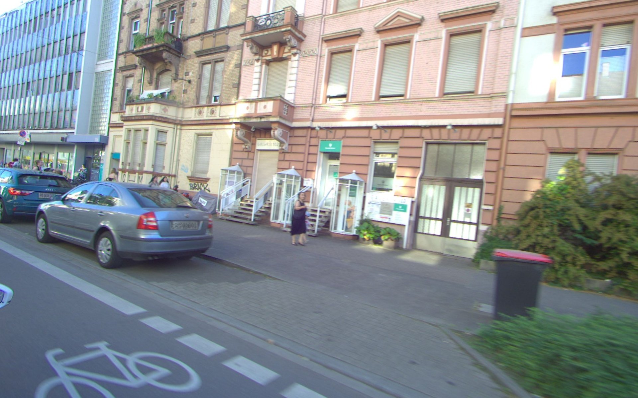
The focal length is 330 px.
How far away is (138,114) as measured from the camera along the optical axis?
19.0 metres

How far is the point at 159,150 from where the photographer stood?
18604mm

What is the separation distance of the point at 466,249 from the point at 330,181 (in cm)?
624

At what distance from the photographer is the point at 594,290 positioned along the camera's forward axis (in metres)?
7.81

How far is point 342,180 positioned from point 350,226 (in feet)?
5.80

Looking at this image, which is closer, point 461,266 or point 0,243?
point 0,243

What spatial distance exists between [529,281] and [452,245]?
23.3 feet

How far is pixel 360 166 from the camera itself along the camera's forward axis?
510 inches

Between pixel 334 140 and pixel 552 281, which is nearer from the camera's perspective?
pixel 552 281

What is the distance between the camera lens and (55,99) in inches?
1094

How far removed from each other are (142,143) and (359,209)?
44.8 feet

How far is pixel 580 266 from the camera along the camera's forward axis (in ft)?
26.1

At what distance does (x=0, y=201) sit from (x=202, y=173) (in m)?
9.58

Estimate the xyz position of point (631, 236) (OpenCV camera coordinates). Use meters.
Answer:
(7.04, 0.63, 7.42)

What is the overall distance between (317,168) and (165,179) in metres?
7.32

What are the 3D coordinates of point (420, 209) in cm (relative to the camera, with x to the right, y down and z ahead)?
(365, 5, 1197)

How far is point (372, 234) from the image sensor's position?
11.5m

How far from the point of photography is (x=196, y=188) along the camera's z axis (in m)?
17.7

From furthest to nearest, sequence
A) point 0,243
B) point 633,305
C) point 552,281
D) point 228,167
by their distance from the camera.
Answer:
point 228,167 → point 552,281 → point 633,305 → point 0,243

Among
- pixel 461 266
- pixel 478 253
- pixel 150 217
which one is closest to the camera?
pixel 150 217

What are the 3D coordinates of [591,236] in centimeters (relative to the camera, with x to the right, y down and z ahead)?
(673, 69, 815)

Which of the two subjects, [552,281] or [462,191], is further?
[462,191]

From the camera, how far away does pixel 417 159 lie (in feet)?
38.6
